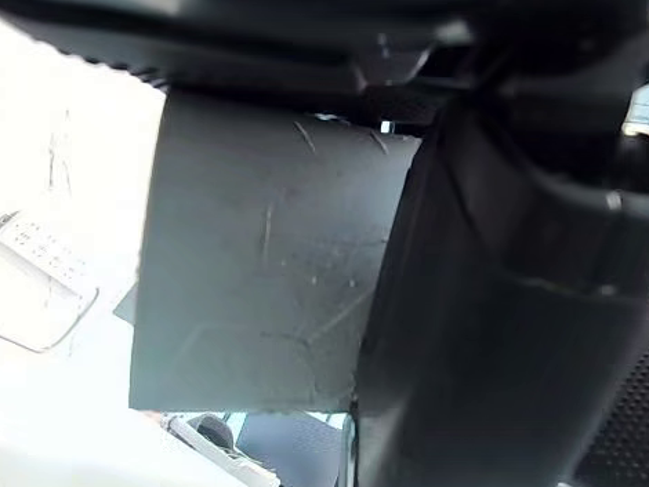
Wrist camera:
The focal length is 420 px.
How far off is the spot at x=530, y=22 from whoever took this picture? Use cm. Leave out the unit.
4.4
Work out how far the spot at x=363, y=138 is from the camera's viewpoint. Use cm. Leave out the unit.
7.5
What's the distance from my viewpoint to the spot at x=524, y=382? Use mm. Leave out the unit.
52
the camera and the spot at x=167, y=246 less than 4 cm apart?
No
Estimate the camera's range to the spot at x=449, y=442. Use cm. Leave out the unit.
6.0
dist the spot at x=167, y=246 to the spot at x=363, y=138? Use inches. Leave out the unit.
1.5
